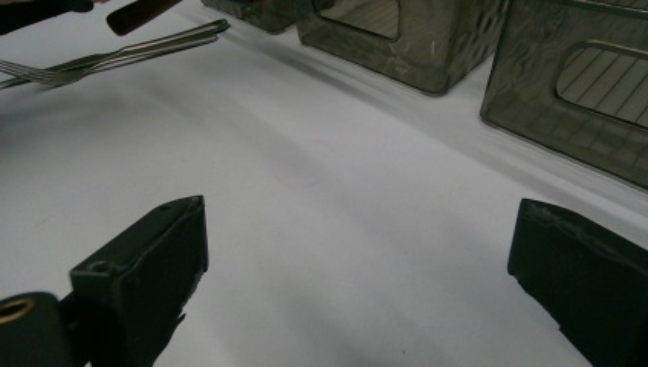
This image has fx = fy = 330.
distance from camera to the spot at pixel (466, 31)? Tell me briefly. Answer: 205 mm or so.
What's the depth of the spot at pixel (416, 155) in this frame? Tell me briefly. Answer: The spot at pixel (416, 155) sits about 196 mm away.
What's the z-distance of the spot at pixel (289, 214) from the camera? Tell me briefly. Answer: Roughly 181 mm.
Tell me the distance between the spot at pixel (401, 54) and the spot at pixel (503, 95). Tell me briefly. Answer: That's roughly 72 mm.
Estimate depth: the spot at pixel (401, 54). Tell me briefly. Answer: It's 224 mm away.
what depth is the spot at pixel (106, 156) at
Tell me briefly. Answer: Its depth is about 236 mm.
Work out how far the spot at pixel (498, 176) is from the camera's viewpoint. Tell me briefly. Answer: Roughly 177 mm from the viewpoint.
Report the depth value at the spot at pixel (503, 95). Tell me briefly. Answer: 188 mm or so.
